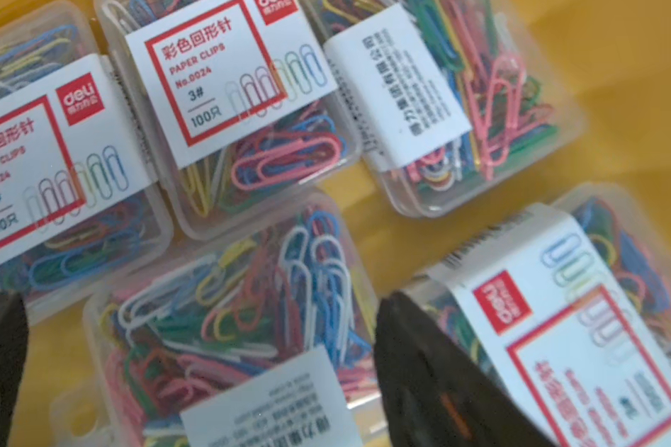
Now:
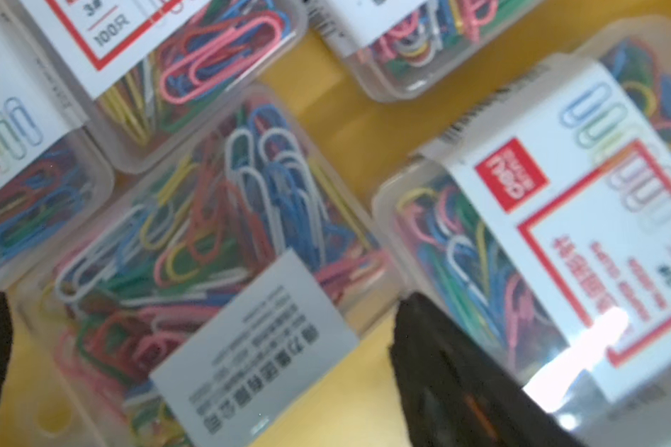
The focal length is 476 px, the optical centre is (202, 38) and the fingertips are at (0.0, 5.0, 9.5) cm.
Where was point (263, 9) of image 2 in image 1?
[327, 131]
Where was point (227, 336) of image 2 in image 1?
[252, 402]
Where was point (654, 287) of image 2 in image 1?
[617, 417]
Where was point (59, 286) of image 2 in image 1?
[122, 312]
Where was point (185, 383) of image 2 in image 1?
[208, 431]
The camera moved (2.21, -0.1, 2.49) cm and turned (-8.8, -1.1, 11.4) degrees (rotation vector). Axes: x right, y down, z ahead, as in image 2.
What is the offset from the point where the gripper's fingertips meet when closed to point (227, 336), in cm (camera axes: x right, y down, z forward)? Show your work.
In image 1: (252, 402)
Lens distortion: small
With the camera's turn undone = (252, 402) rotated by (8.8, 1.1, -11.4) degrees = (314, 283)
Disparity in x = 314 - 227 = 87 px
Pixels from centre = 314 - 202 = 112 px
Depth = (focal length * move right - pixels from centre * move ahead) / disparity = (476 * 2.21 - 112 * 2.49) / 87 = (1051.96 - 278.88) / 87 = 773.08 / 87 = 8.9 cm
Right of the camera ≈ 0.5 cm
Down from the camera ≈ 5.2 cm
Offset = (right, down, depth) - fingertips = (0.5, 5.2, 8.9) - (0.0, 5.0, 9.5) = (0.5, 0.2, -0.6) cm
Between the fingers? yes
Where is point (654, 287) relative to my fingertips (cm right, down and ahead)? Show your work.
In image 1: (617, 417)
Lens distortion: small, but non-square pixels can throw off triangulation
Depth by eye ≈ 8.7 cm
Right of the camera ≈ 8.3 cm
Down from the camera ≈ 4.3 cm
Offset = (right, down, depth) - fingertips = (8.3, 4.3, 8.7) - (0.0, 5.0, 9.5) = (8.3, -0.7, -0.8) cm
Between the fingers? no
